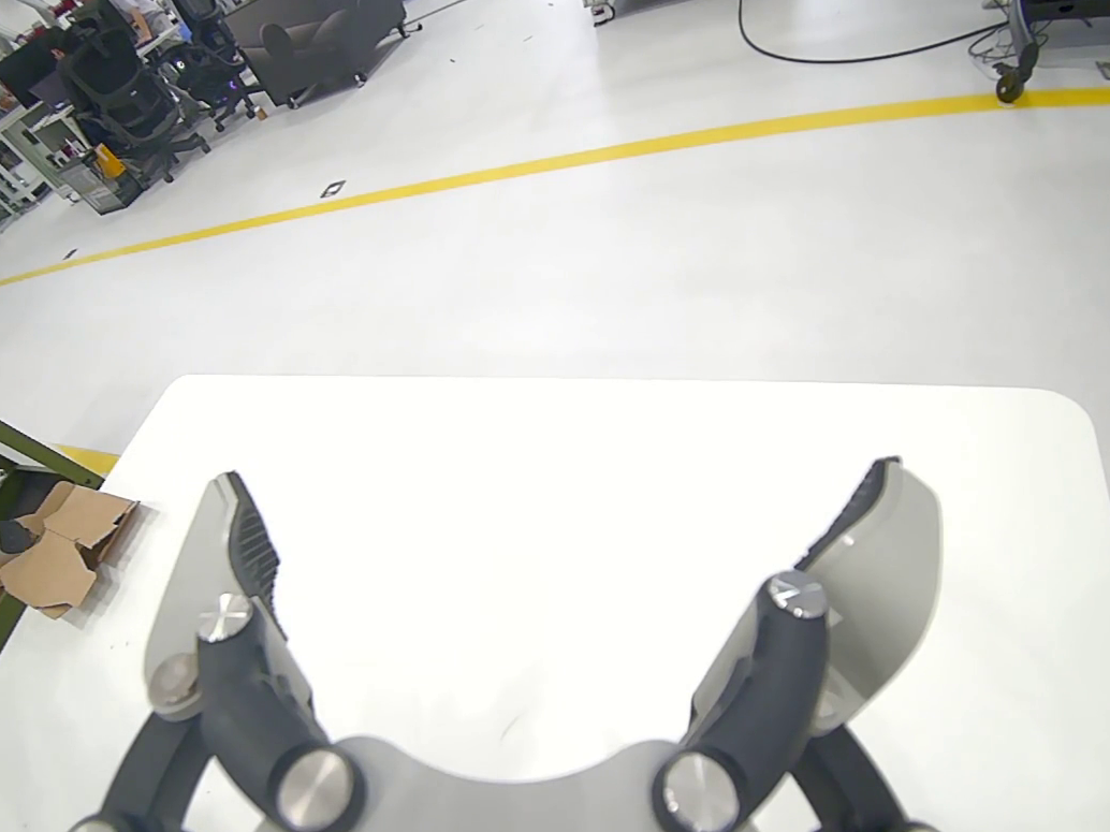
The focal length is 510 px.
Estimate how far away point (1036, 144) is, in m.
1.176
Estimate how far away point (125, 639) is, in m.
0.503
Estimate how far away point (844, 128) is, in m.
1.457
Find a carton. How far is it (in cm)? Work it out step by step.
Pixel: (60, 554)
Edge pixels: (28, 605), (90, 489)
Size in pixels = sqrt((90 - 28)^2 + (605 - 489)^2) = 132 px
Physical size ≈ 14.6 cm
Distance from the camera = focal length * physical size / size in pixels = 510 * 14.6 / 132 = 56.4 cm
